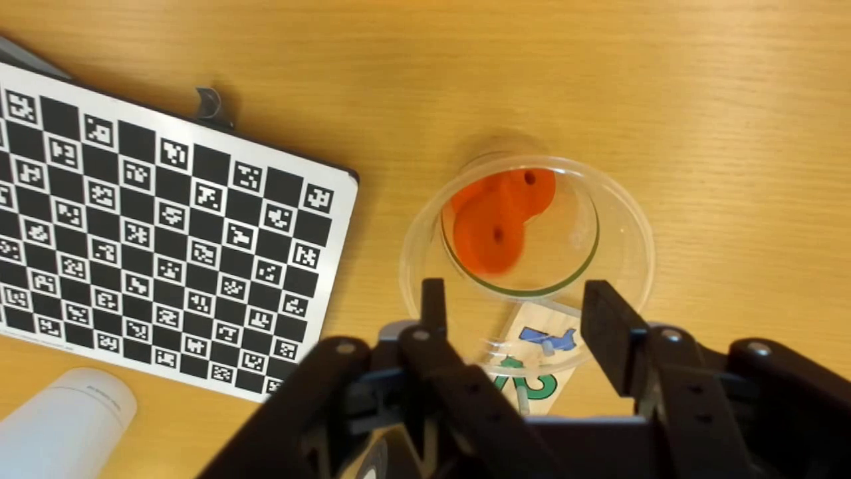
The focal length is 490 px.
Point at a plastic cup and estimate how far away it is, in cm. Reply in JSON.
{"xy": [589, 237], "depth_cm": 29.4}
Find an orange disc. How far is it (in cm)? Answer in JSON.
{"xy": [488, 220], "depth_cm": 24.9}
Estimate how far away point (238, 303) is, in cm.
31.5
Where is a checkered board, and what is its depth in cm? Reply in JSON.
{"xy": [175, 225], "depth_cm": 28.7}
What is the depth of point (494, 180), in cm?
24.4
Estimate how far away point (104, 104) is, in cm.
25.3
